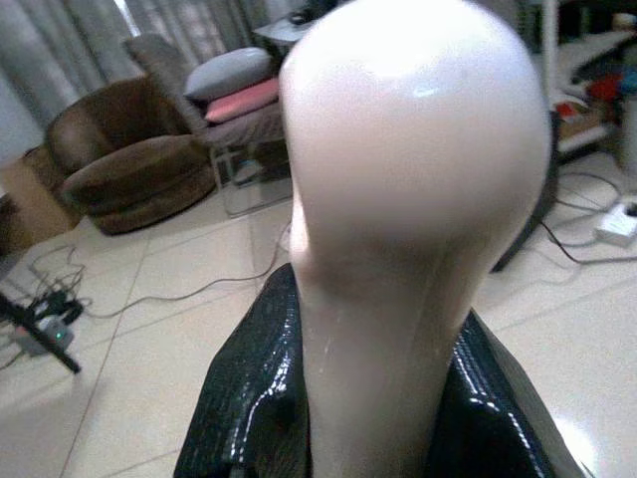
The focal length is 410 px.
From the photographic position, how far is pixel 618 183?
1085 millimetres

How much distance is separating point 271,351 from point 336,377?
10 millimetres

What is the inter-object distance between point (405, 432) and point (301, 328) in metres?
0.02

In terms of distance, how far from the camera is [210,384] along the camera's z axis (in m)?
0.06

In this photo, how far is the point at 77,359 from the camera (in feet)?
3.89

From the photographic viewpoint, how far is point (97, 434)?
0.93m

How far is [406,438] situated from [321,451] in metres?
0.01

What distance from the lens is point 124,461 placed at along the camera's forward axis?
2.811 ft

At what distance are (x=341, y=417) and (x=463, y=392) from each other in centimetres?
1.8

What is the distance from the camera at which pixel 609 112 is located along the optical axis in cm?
110.9

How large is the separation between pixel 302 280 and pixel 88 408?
1194 millimetres

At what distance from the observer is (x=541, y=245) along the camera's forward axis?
0.99m

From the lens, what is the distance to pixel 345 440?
6.1 cm

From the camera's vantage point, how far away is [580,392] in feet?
2.35

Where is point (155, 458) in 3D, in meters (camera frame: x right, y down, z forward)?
(-0.351, 0.460, 0.844)

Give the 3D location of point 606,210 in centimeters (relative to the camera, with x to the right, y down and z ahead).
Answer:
(72.6, -7.6, 102.1)

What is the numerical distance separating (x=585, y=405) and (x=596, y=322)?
0.19m

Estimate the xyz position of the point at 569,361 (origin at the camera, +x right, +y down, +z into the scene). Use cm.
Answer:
(47.1, 23.1, 76.2)
